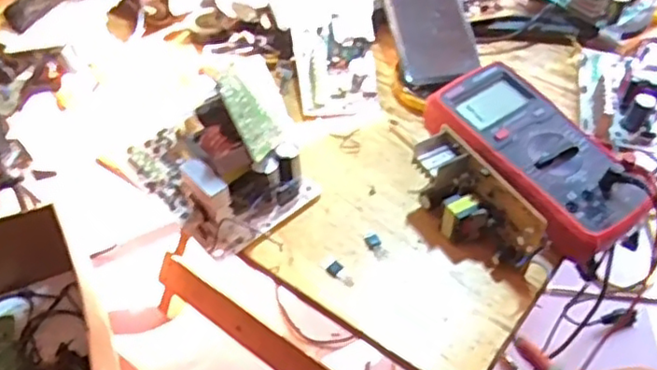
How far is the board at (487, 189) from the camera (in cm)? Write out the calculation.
Edge pixels: (413, 148), (530, 260)
Actual size ≈ 12.5 cm
Size in the image = √((530 - 413)² + (260 - 148)²) = 162 px
Focal length ≈ 660 px
Distance = focal length × actual size / size in the image = 660 × 12.5 / 162 = 50.9 cm
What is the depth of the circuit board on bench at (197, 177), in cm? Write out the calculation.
Edge pixels: (180, 220), (294, 146)
Actual size ≈ 11.0 cm
Size in the image = √((294 - 180)² + (220 - 146)²) = 136 px
Distance = focal length × actual size / size in the image = 660 × 11.0 / 136 = 53.4 cm
